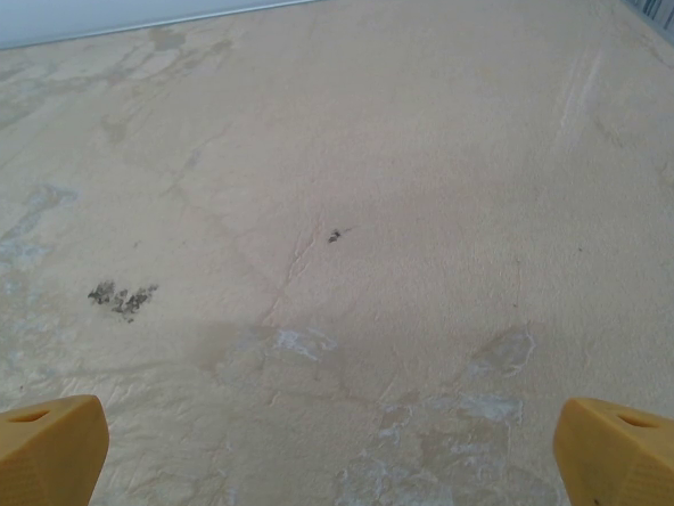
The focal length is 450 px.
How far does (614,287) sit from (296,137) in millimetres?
173

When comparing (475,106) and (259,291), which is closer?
(259,291)

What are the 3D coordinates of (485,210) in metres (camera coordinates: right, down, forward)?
(0.069, -0.020, 0.210)

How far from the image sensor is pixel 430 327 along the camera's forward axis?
0.17 metres

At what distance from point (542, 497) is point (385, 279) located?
0.307 ft

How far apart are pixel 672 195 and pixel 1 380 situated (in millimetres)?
300

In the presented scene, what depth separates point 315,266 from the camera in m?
0.20

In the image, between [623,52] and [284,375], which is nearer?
[284,375]

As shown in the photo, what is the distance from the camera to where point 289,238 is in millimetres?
210

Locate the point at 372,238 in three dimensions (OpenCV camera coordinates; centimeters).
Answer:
(1.6, -0.6, 20.6)

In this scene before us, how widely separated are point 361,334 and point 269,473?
0.06 meters

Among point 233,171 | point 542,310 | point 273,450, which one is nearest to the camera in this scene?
point 273,450

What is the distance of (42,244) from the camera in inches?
8.74

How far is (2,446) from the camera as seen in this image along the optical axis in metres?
0.07

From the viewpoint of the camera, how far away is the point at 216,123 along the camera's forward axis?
0.27 m

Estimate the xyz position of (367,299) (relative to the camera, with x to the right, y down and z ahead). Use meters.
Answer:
(0.012, 0.019, 0.186)

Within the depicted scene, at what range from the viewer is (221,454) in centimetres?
15.2

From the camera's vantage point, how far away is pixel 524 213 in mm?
207

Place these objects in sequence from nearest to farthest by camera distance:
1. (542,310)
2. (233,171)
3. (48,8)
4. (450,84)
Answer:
1. (542,310)
2. (233,171)
3. (450,84)
4. (48,8)

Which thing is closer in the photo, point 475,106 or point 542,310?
point 542,310

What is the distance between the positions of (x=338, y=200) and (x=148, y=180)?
10.8 centimetres

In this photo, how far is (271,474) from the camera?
14.7cm

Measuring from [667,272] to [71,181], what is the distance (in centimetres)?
29.6
